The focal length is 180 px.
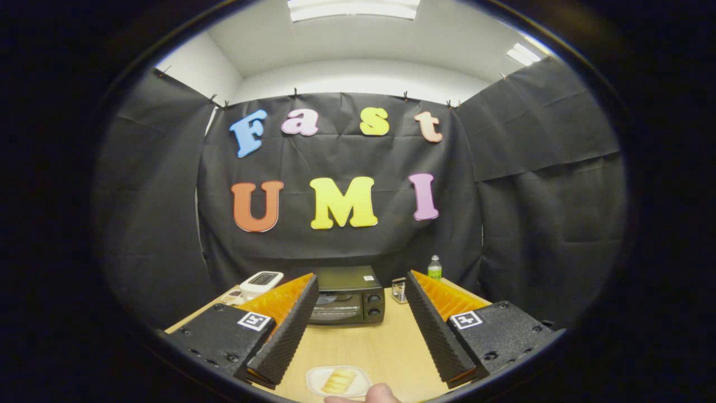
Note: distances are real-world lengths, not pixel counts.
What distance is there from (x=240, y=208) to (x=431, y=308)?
1027 mm

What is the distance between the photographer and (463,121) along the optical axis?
3.582 feet

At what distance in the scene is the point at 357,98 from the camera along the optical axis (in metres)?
1.072

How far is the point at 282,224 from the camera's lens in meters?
0.868

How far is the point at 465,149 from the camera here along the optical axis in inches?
42.59

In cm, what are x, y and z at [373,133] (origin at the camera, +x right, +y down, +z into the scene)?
(6.4, -50.9, 105.5)

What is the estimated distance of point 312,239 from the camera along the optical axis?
34.79 inches

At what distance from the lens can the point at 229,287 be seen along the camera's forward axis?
72.7 centimetres

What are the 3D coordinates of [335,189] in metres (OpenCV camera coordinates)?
(-0.148, -0.090, 0.969)

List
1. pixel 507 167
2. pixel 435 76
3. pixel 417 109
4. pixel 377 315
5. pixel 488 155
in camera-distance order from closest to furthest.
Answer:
1. pixel 377 315
2. pixel 507 167
3. pixel 488 155
4. pixel 417 109
5. pixel 435 76

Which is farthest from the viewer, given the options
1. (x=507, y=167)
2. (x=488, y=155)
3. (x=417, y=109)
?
(x=417, y=109)

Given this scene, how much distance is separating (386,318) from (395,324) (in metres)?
0.054

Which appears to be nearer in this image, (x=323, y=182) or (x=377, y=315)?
(x=377, y=315)

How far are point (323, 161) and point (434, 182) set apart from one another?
676 mm

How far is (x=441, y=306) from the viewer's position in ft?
0.276

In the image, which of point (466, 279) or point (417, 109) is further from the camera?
point (417, 109)

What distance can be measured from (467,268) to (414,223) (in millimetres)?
543

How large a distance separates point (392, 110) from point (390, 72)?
27.07 inches

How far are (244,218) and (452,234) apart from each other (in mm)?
1212

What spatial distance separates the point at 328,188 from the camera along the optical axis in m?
0.962

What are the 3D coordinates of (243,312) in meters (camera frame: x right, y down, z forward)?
(-0.064, 0.067, 0.061)

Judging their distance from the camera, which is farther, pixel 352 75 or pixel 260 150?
pixel 352 75

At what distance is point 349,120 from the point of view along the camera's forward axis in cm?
104.0
